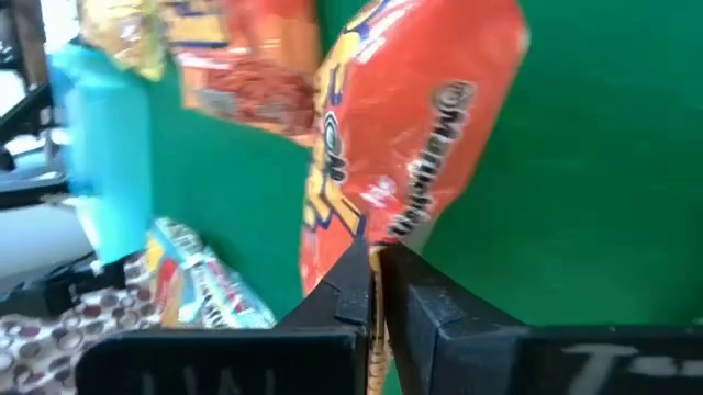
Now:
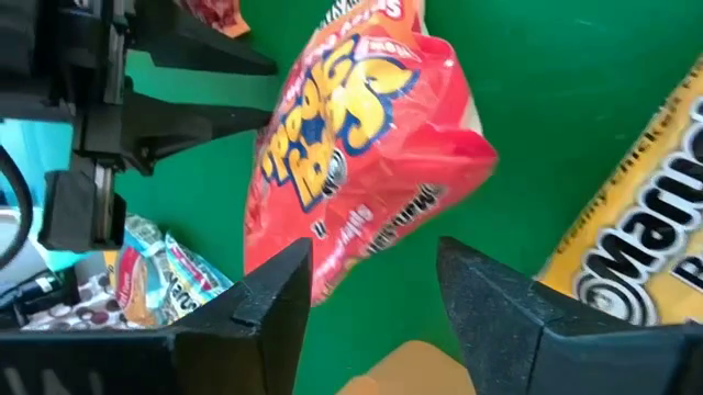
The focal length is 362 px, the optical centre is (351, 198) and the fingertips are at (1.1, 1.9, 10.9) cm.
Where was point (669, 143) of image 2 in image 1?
out of view
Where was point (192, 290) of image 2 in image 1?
[225, 309]
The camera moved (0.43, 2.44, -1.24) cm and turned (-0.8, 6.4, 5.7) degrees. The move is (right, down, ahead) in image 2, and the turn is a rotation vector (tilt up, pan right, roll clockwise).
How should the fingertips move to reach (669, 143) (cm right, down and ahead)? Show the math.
Same point in image 1: out of view, so can't triangulate
Depth ≈ 9.9 cm
Right of the camera = (x - centre x) × depth / focal length = (669 - 351) × 9.9 / 362 = 8.7 cm
Down from the camera = (y - centre y) × depth / focal length = (143 - 198) × 9.9 / 362 = -1.5 cm
From the fingertips = (right, down, depth) - fingertips = (8.7, -1.5, 9.9) - (1.1, 1.9, 10.9) = (7.6, -3.4, -1.0) cm
If I closed now, would that point be between the fingertips? no
